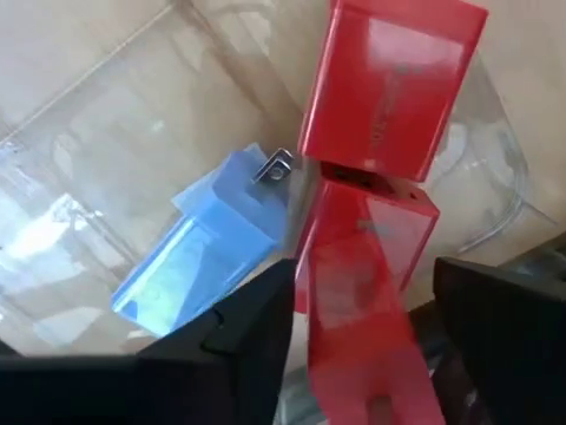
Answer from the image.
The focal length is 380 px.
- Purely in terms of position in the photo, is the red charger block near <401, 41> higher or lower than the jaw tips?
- Higher.
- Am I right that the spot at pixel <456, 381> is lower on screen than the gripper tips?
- Yes.
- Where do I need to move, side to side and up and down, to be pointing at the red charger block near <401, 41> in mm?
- Right 9mm; up 63mm.
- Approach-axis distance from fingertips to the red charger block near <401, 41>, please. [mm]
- 26mm.
